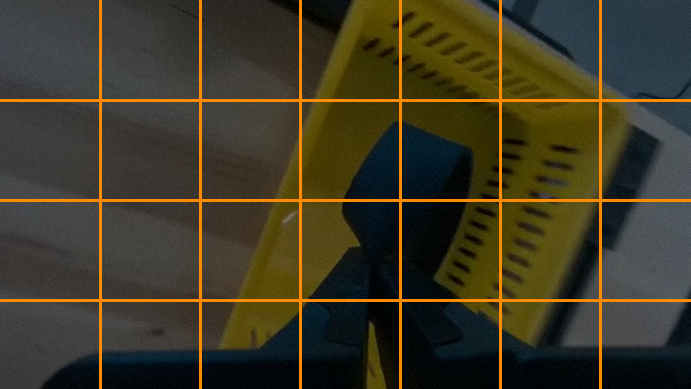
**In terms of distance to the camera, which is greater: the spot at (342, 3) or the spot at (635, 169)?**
The spot at (635, 169)

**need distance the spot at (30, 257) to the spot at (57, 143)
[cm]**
Roughly 4.5cm

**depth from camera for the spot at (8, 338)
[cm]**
Roughly 15.1cm

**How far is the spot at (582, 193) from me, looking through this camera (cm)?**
Roughly 15.8cm

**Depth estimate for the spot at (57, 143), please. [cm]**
Roughly 14.5cm

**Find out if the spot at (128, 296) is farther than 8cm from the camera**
Yes

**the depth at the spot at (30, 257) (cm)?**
Roughly 14.9cm

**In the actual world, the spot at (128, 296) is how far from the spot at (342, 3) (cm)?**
Roughly 14.5cm

